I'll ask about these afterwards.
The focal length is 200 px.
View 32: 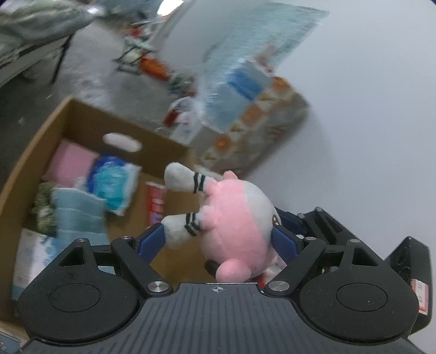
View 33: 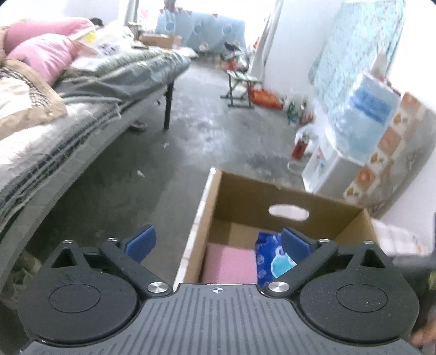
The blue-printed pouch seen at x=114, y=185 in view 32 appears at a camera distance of 306 millimetres.
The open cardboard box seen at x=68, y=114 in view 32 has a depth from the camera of 288 millimetres.
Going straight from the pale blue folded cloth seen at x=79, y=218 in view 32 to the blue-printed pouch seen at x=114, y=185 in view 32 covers 89 millimetres.
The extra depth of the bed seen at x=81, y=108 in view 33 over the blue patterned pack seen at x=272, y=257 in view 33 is 111 millimetres.
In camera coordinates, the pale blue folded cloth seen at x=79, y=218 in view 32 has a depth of 231 millimetres.
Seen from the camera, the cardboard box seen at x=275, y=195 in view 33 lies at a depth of 326 millimetres.
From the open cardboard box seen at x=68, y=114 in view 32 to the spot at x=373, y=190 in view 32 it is 826 millimetres.
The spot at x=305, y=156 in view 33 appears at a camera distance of 1426 millimetres.
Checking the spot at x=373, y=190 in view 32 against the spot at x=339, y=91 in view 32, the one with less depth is the spot at x=373, y=190 in view 32.
